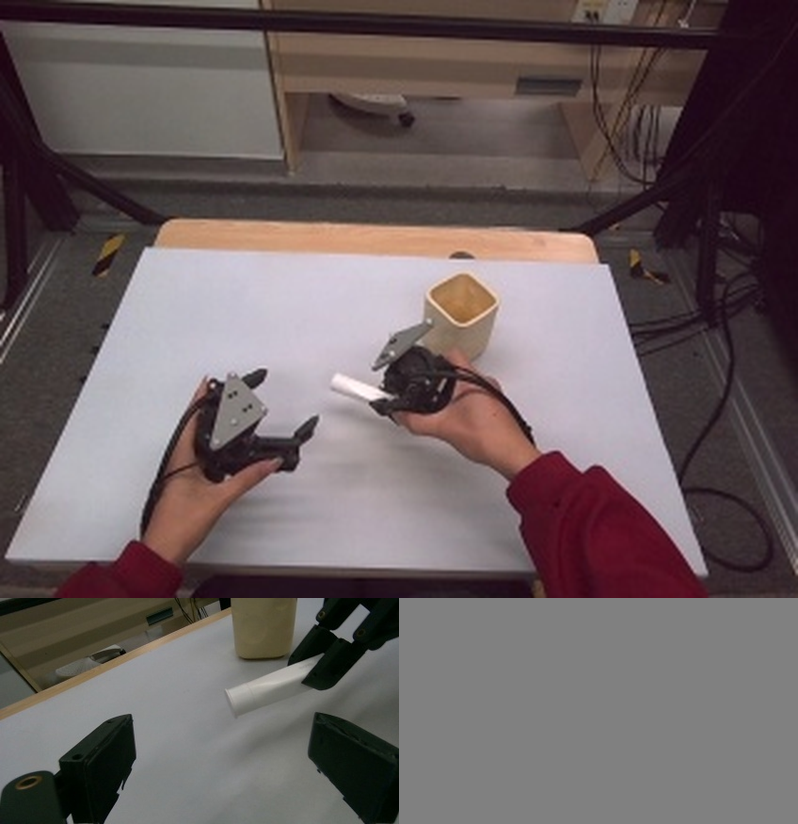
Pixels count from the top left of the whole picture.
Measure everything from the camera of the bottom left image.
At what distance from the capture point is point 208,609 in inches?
67.12

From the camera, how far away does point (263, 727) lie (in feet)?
0.696

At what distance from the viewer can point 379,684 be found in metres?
0.228

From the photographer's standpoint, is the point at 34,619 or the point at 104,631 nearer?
the point at 34,619

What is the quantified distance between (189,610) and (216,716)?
5.000ft

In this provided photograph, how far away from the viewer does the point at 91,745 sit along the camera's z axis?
0.068 m

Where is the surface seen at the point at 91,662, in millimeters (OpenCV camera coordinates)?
(-912, -410, 1713)

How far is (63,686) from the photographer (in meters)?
0.405

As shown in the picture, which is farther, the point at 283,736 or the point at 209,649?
the point at 209,649

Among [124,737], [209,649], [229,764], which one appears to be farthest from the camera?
[209,649]

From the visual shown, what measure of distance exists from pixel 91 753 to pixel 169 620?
161.1 cm

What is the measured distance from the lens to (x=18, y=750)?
0.844ft

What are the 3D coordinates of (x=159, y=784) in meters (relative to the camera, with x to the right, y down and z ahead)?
(-0.037, 0.067, 0.184)

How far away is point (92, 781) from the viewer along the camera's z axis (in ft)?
0.207

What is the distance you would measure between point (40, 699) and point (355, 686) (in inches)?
19.72

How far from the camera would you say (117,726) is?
0.267ft

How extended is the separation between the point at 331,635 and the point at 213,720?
5.30 inches
